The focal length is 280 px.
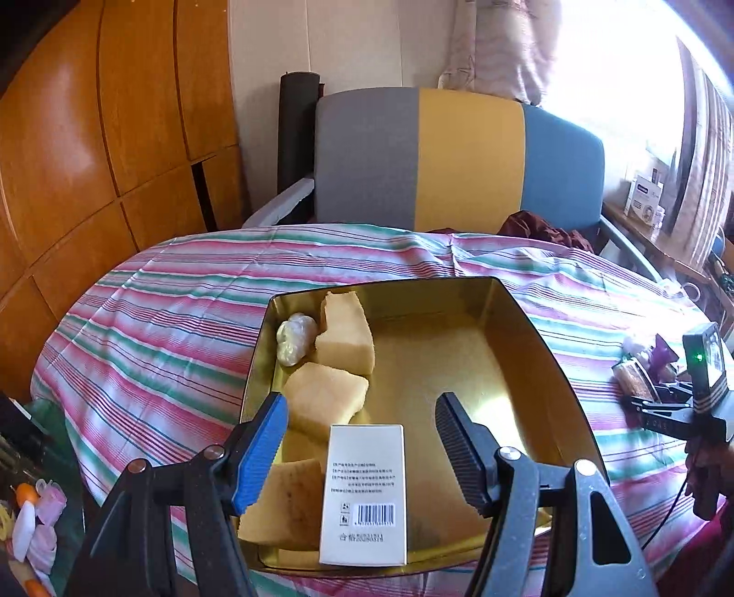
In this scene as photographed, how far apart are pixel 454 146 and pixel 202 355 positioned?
37.06 inches

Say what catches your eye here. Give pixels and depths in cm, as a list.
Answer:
- tin [537, 340]: 24.3 cm
- white carton [365, 494]: 14.8 cm
- small plastic-wrapped ball [296, 338]: 29.0 cm

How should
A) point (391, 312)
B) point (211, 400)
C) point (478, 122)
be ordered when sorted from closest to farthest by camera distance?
point (211, 400) → point (391, 312) → point (478, 122)

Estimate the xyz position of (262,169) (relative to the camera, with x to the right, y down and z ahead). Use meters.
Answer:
(-0.498, -0.765, 1.219)

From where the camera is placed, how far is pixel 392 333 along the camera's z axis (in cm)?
33.1

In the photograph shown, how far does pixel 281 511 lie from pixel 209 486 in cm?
13.0

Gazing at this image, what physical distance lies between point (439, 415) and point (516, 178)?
3.265 ft

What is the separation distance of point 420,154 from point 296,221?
20.14 inches

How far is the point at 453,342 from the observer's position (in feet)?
1.04

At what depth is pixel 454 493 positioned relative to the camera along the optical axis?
7.61 inches

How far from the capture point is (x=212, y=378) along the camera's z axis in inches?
11.59

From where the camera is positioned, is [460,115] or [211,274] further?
[460,115]

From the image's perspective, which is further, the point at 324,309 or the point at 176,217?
the point at 176,217

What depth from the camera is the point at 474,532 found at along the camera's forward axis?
0.16 meters

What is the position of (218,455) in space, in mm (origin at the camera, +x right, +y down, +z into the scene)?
(-43, 41, 71)

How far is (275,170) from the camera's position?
1.21m

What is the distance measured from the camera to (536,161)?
728mm

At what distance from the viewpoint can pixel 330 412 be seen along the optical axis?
22.0 cm
